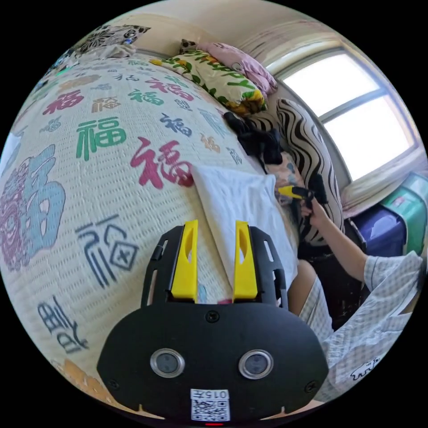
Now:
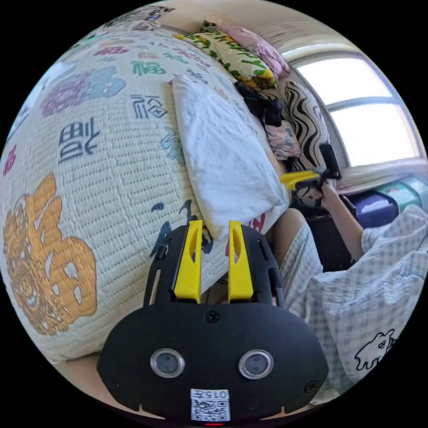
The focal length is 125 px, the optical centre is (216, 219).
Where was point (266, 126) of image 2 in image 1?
[265, 166]
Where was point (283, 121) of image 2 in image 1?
[283, 155]
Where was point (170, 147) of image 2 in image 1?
hidden
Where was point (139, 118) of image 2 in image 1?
[105, 284]
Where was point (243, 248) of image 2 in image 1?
moved
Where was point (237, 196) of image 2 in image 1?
hidden
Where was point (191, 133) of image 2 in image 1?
hidden
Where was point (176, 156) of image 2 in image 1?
hidden
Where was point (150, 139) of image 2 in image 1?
hidden
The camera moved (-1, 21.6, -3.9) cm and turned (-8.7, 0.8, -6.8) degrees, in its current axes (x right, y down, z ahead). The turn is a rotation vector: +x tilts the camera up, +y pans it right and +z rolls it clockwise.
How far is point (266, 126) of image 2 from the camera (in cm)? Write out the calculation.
In image 1: (265, 166)
Lens distortion: too large to triangulate
Estimated depth ≈ 58.0 cm
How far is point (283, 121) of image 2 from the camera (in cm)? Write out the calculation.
In image 1: (283, 155)
Lens distortion: too large to triangulate
Estimated depth ≈ 58.1 cm
